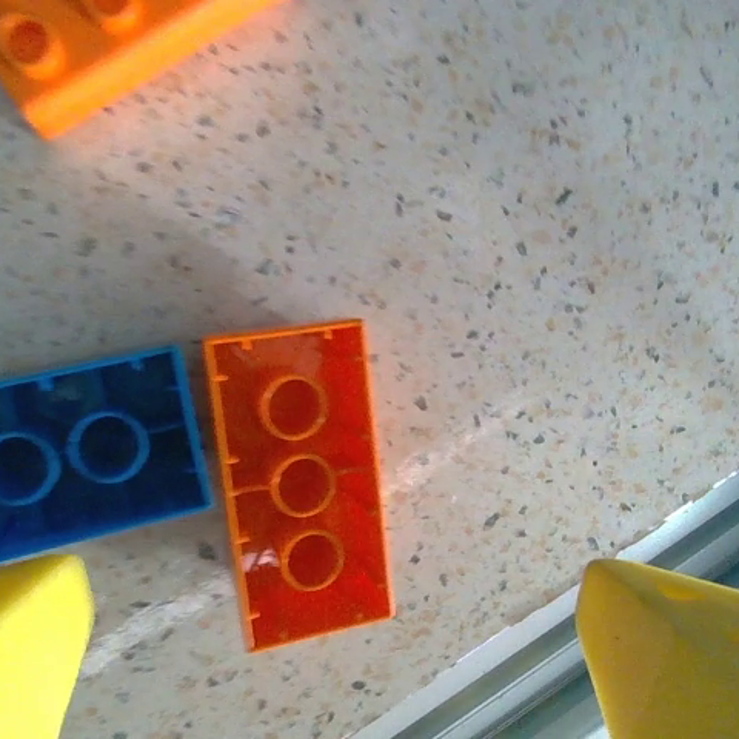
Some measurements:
### Looking at the image, is the metal rail near [695, 525] situated on the gripper's left or right?
right

### What is the current distance between the fingertips and the upturned orange-red brick near [302, 485]?
3 cm

### Please find the distance between the upturned blue brick near [10, 470] and the gripper's fingertips.
7 cm

### Estimate how much forward motion is left before the fingertips draw even with the metal rail near [695, 525].
7 cm

